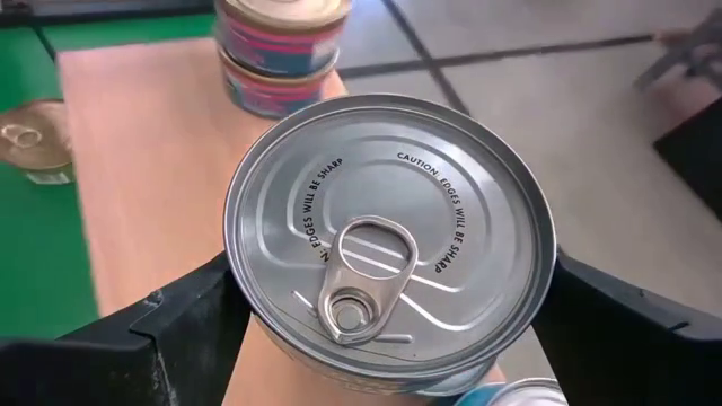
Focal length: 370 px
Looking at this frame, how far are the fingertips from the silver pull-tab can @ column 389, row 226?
2.2 cm
